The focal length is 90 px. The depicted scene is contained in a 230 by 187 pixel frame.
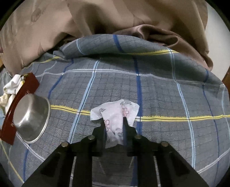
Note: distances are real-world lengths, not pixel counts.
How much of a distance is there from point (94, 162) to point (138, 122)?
88mm

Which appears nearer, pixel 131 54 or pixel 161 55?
pixel 161 55

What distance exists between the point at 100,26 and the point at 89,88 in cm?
18.2

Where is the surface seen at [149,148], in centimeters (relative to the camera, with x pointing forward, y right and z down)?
(6.1, 3.0, 4.2)

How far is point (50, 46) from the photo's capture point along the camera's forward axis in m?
0.26

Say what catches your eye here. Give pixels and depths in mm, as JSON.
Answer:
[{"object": "tissue", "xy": [116, 119], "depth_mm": 118}]

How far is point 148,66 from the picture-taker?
7.76 inches

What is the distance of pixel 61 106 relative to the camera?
155mm

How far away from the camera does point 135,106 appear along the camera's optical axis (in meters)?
0.14

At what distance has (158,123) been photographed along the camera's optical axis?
123 millimetres

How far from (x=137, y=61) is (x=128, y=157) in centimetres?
20.6

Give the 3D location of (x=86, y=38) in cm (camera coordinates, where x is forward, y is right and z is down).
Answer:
(18.3, -7.0, -15.2)

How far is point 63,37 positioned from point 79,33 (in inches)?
3.10

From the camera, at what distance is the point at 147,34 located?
189 millimetres

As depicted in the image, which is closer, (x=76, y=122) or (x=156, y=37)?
(x=76, y=122)

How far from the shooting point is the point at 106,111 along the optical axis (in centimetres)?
12.8

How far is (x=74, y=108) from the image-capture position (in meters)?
0.15

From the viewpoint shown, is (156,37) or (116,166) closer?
(116,166)
